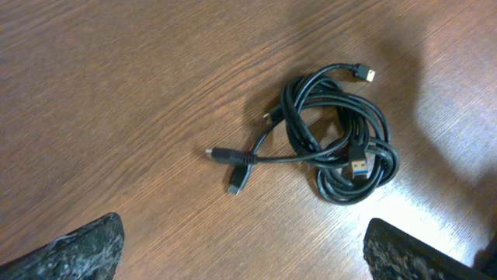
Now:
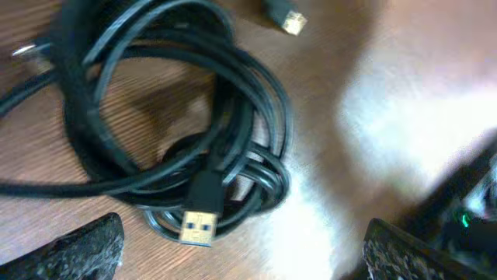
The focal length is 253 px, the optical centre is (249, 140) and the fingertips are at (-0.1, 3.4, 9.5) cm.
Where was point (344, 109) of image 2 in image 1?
[420, 114]
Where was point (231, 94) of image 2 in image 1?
[348, 117]
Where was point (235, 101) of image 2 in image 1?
[352, 119]
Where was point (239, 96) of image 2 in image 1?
[354, 116]
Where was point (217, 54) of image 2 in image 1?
[339, 99]
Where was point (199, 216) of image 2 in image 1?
[357, 162]
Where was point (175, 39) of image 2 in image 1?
[318, 97]
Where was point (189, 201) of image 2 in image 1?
[349, 158]
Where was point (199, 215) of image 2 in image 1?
[357, 161]
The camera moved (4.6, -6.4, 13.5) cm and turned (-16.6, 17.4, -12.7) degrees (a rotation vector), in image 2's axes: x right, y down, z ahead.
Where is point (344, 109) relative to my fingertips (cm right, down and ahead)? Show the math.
In image 1: (420, 114)
Lens distortion: small
Without the rotation = (420, 114) rotated by (16.6, -17.4, 12.7) degrees = (339, 73)
Shift in y = 73 - 109 = -36 px
Pixels from centre = 73 - 140 = -67 px
Depth = (focal length * move down - pixels from centre * move ahead) / shift = (253 * (-6.4) - (-67) * 13.5) / (-36) = (-1619.2 - (-904.5)) / (-36) = -714.7 / (-36) = 19.9 cm
Right of the camera = (x - centre x) * depth / focal length = (344 - 249) * 19.9 / 253 = 7.5 cm
Down from the camera = (y - centre y) * depth / focal length = (109 - 140) * 19.9 / 253 = -2.4 cm
From the fingertips = (right, down, depth) - fingertips = (7.5, -2.4, 19.9) - (-0.1, 3.4, 9.5) = (7.6, -5.8, 10.4) cm
Would the fingertips close on that exact spot? no
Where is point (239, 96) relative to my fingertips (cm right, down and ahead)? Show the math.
In image 1: (354, 116)
Lens distortion: small
Without the rotation = (354, 116) rotated by (16.6, -17.4, 12.7) degrees = (286, 59)
Shift in x = 286 - 239 = 47 px
Pixels from centre = 286 - 249 = 37 px
Depth = (focal length * move right - pixels from centre * move ahead) / shift = (253 * 4.6 - 37 * 13.5) / 47 = (1163.8 - 499.5) / 47 = 664.3 / 47 = 14.1 cm
Right of the camera = (x - centre x) * depth / focal length = (239 - 249) * 14.1 / 253 = -0.6 cm
Down from the camera = (y - centre y) * depth / focal length = (96 - 140) * 14.1 / 253 = -2.5 cm
From the fingertips = (right, down, depth) - fingertips = (-0.6, -2.5, 14.1) - (-0.1, 3.4, 9.5) = (-0.5, -5.9, 4.6) cm
Would the fingertips close on that exact spot? no
